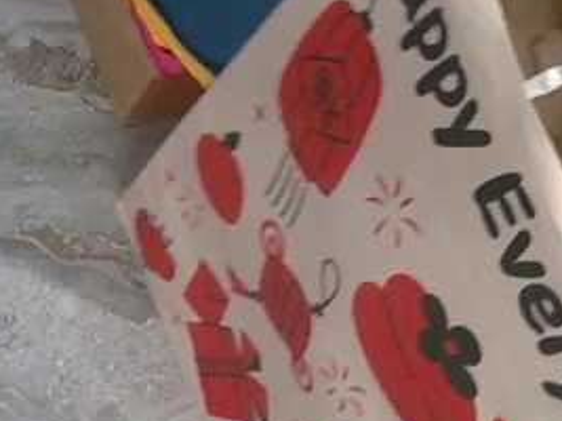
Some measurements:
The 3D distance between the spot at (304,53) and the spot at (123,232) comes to 20 cm.
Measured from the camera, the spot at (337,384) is 28 cm away.
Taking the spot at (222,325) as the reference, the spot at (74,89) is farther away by 9 cm.
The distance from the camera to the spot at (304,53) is 24 cm.
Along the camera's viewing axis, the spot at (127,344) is 40 cm out.
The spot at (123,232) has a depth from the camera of 42 cm.
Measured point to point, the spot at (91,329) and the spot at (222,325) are 8 cm apart.
